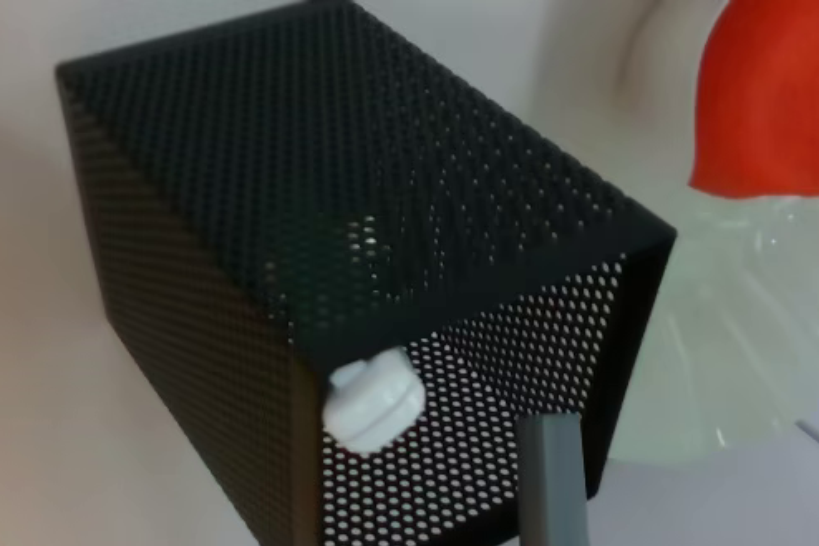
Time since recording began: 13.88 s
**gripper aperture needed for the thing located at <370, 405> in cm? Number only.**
1.6

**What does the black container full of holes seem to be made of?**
It seems to be made of black-coated metal mesh.

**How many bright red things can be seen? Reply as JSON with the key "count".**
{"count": 1}

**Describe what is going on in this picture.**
A black, box-shaped holder with many small holes sits on a pale surface, with its open end facing the lower right. A small white rounded object is at the edge of the opening, and a grey gripper finger reaches in from the bottom. Something pale green and see-through is on the right, below part of a smooth red shape.

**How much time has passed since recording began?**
13.88 s have passed since recording began.

